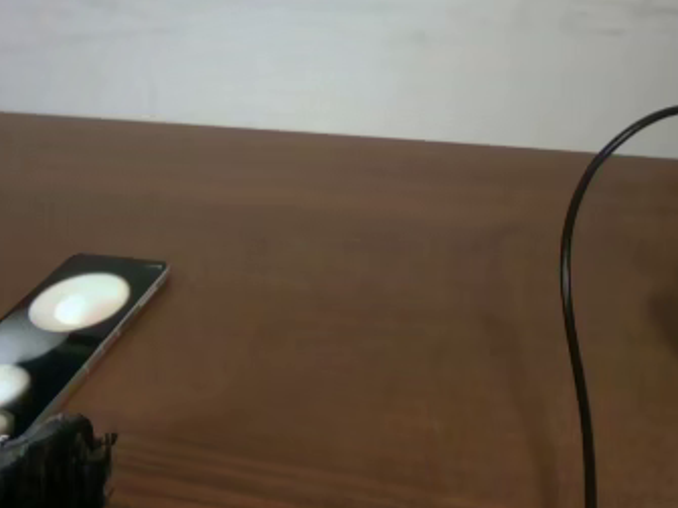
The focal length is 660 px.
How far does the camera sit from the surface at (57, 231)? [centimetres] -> 50.4 centimetres.
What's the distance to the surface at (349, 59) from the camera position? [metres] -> That's 0.597 metres.
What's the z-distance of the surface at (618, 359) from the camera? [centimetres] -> The surface at (618, 359) sits about 35.4 centimetres away.
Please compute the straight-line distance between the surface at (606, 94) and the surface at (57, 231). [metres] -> About 0.460 metres.
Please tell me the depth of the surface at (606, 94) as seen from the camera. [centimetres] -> 55.3 centimetres, roughly.
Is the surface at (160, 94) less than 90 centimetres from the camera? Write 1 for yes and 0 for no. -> 1
